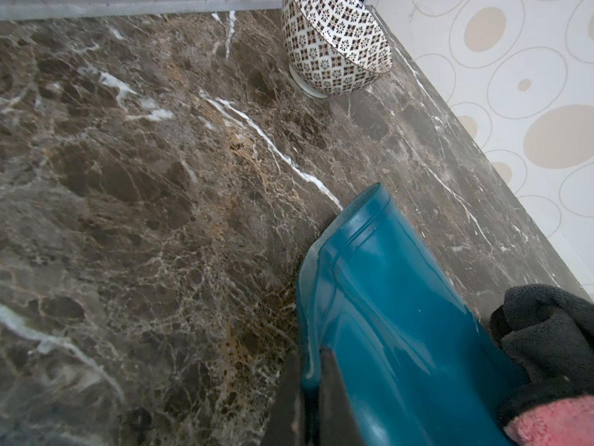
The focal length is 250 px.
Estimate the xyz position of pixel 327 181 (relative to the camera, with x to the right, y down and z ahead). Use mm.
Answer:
(28, -34, 223)

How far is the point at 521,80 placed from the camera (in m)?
0.412

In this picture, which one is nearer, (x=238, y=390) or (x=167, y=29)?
(x=238, y=390)

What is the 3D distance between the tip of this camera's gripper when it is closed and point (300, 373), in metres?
0.015

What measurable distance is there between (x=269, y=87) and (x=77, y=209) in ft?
0.568

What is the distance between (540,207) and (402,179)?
0.417 metres

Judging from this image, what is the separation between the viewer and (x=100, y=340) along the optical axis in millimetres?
116

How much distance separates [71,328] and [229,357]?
7.1 centimetres

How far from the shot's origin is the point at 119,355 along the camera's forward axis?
0.383 feet

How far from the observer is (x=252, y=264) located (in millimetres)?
162

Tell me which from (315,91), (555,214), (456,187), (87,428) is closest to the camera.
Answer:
(87,428)

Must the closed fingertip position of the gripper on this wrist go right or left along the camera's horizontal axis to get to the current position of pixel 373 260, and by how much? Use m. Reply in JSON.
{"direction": "right", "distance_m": 0.047}

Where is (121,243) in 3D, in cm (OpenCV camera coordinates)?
(-9.0, 1.0, 13.3)

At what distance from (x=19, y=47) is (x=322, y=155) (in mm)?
201

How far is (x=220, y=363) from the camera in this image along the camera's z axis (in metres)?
0.134

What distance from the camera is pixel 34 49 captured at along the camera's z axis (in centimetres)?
14.8

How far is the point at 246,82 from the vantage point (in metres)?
0.221

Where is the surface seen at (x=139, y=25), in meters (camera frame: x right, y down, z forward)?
(-0.115, -0.136, 0.189)

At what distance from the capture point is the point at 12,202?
119 mm

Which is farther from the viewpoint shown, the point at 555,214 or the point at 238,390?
the point at 555,214

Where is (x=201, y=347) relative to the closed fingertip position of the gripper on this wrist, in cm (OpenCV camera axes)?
(-5.4, 1.0, 3.7)

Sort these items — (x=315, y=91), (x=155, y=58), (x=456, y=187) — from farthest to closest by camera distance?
(x=456, y=187), (x=315, y=91), (x=155, y=58)

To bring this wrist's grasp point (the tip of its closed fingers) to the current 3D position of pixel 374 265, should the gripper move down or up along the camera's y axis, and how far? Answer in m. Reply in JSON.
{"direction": "up", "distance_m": 0.024}

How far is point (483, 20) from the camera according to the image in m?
0.404

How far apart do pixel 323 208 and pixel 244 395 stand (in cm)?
13.3

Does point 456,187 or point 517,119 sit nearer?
point 456,187

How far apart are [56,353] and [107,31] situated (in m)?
0.187
